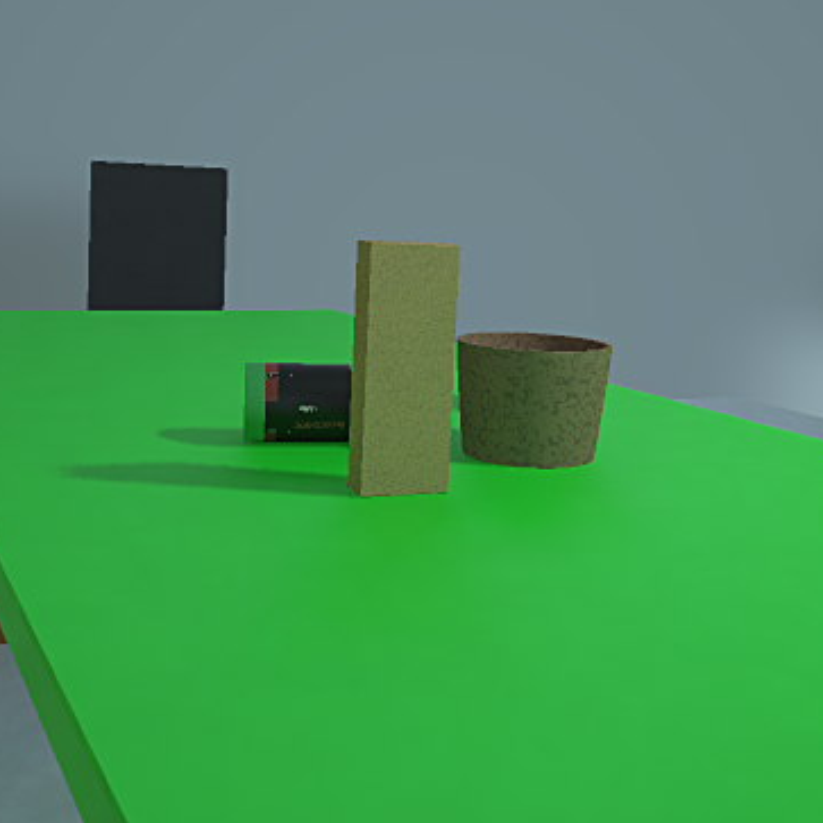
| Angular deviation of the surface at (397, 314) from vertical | 0 degrees |
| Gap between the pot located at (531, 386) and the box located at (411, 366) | 7.3 centimeters |
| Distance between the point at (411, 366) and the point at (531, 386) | 13.0 centimeters |
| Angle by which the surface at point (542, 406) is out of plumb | 6 degrees |
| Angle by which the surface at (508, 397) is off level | 84 degrees |
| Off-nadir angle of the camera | 80 degrees |
